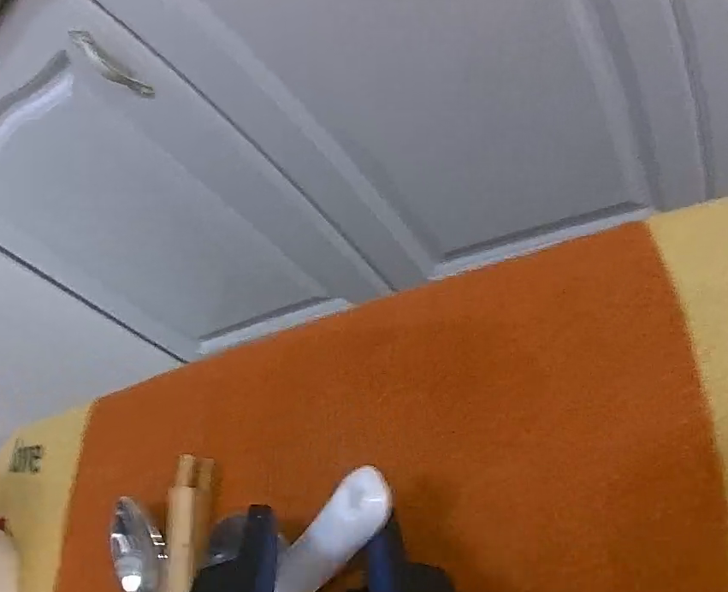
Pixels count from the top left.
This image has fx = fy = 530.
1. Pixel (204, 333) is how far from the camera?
Pixel (204, 333) sits about 87.9cm away.
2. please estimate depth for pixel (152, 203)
The depth is 62.1cm.
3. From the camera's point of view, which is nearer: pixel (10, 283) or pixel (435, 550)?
Pixel (435, 550), it seems.
